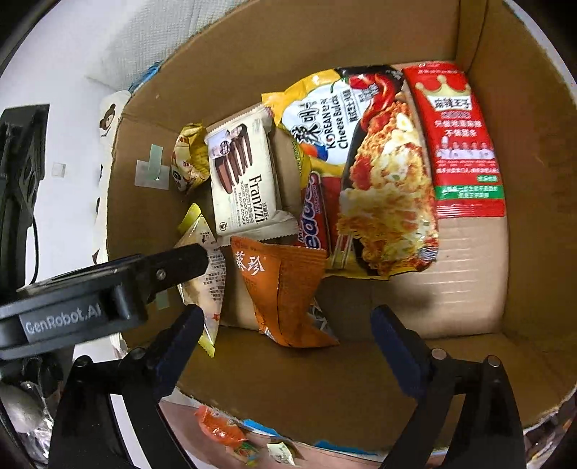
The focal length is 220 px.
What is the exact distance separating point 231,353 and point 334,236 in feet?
0.422

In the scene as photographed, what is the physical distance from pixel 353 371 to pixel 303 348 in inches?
2.07

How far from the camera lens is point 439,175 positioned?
0.121 metres

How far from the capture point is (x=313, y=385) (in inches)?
4.65

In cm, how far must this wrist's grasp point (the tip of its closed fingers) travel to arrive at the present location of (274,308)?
2.2

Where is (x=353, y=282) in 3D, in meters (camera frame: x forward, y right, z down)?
(0.161, 0.051, 0.028)

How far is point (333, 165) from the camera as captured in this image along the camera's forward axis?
12.8 centimetres

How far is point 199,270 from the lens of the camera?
0.422 ft

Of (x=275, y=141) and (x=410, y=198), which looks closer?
(x=410, y=198)

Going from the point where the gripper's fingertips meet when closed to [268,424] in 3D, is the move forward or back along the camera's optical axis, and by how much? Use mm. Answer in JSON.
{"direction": "back", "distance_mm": 42}

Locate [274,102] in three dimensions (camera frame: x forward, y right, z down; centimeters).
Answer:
(15.4, -1.0, -11.6)

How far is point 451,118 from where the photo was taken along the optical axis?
0.107 metres

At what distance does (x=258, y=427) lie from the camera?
0.087 m

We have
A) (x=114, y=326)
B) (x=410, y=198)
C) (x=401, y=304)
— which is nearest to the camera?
(x=114, y=326)

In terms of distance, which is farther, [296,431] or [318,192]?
[318,192]

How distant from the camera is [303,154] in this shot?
0.139 m

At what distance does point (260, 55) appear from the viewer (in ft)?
0.403

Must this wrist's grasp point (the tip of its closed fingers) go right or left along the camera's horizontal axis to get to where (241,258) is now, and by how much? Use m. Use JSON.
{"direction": "left", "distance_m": 0.032}

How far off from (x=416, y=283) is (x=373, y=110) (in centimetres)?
12.2

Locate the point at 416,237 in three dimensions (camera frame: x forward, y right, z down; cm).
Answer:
(11.6, 7.7, -0.5)

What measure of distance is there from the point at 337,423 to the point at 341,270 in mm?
93

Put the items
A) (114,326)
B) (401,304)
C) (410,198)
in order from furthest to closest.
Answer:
1. (401,304)
2. (410,198)
3. (114,326)

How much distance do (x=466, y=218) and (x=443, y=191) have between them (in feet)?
0.084

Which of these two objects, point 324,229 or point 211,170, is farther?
point 211,170

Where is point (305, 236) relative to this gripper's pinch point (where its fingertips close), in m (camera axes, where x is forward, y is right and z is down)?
(0.014, 0.011, -0.042)

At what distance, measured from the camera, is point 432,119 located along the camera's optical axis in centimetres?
11.6

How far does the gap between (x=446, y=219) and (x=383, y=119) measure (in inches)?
3.10
